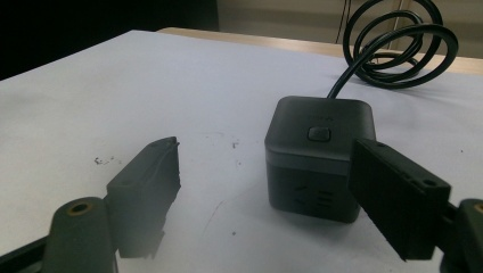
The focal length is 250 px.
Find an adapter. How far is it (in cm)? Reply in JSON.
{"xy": [317, 124], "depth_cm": 14.6}
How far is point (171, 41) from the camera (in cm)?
48.4
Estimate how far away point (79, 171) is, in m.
0.226
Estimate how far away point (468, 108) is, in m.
0.230
